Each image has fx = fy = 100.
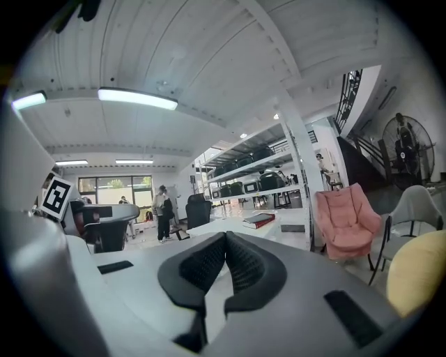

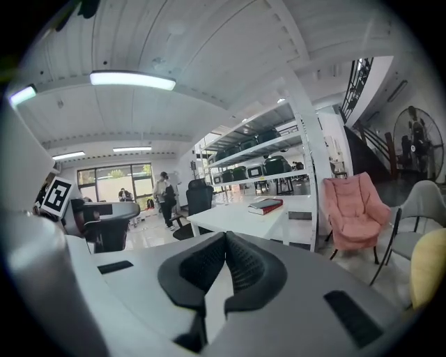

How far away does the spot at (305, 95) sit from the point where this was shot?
About 1.12 m.
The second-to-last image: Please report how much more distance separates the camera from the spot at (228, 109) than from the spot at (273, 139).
About 0.47 m.
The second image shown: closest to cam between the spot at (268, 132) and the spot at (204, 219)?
The spot at (204, 219).
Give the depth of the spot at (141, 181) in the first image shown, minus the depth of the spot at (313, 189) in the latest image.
3.49 m.
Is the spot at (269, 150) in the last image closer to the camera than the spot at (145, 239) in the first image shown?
Yes.
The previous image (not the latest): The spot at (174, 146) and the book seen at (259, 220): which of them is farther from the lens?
The spot at (174, 146).
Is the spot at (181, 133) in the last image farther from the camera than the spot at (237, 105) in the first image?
Yes.
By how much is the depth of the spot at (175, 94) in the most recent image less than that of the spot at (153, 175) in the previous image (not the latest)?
3.19 m.
